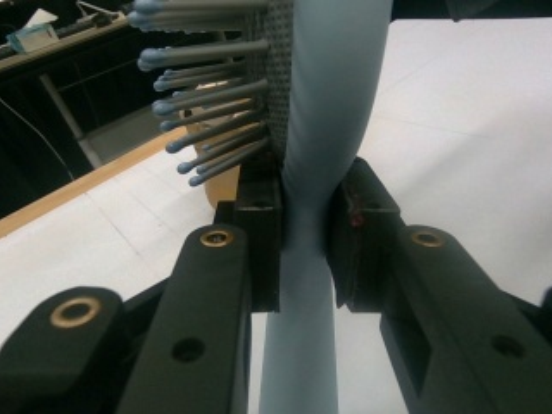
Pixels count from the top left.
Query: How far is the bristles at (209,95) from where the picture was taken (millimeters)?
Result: 95
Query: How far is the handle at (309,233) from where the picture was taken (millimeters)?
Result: 97
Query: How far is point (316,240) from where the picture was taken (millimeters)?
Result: 97
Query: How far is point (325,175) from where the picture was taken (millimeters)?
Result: 88
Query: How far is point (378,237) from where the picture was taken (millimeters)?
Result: 81
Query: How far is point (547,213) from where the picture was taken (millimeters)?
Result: 207
